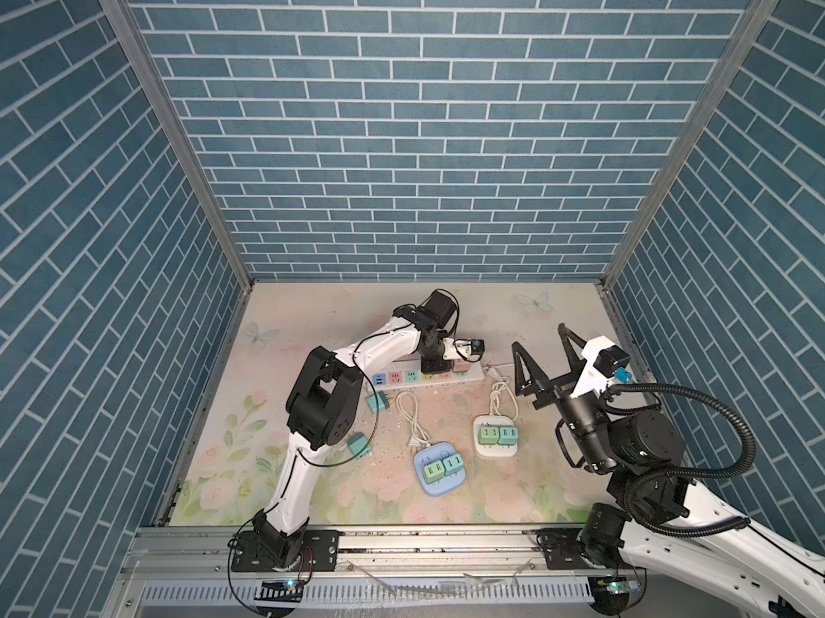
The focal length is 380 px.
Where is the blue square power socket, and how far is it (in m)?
(452, 483), 0.813 m
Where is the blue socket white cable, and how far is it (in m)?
(408, 402), 0.965 m
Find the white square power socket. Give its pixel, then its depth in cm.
(510, 450), 85.7 cm
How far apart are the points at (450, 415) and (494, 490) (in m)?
0.192
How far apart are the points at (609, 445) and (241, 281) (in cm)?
114.2
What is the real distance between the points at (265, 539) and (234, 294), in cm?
78.4
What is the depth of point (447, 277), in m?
1.274
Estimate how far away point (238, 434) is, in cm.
90.7
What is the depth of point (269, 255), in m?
1.197
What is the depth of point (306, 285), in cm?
124.2
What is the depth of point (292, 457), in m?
0.598
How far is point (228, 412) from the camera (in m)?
0.951
